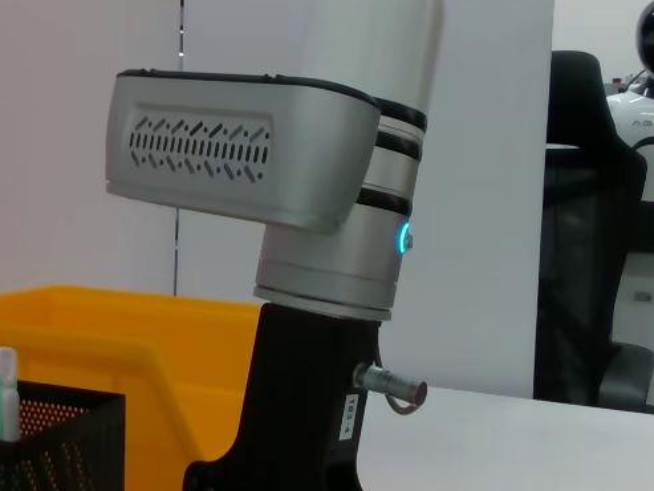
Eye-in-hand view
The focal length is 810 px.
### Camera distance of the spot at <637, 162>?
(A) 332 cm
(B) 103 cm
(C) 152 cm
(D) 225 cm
(C)

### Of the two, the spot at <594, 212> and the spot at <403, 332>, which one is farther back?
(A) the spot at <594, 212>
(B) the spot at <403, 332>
(A)

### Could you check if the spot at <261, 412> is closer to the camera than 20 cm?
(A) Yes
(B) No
(B)

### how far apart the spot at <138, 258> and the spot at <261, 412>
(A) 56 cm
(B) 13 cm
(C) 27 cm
(A)

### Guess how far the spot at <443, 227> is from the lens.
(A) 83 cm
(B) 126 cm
(A)

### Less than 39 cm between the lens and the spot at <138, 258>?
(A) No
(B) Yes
(A)

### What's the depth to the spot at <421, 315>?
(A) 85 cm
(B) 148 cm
(A)

